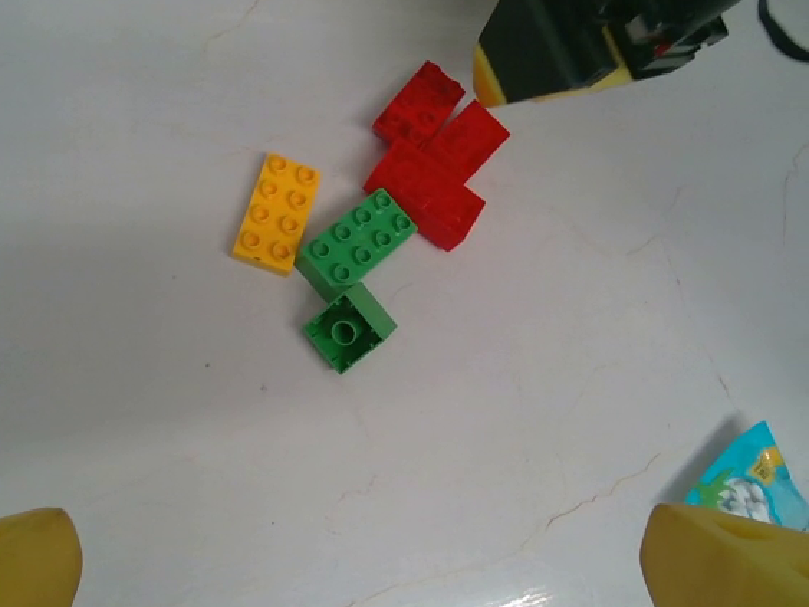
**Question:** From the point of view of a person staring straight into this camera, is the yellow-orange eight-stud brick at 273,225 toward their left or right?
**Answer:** right

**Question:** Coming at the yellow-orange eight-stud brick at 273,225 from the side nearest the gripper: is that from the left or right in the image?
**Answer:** right

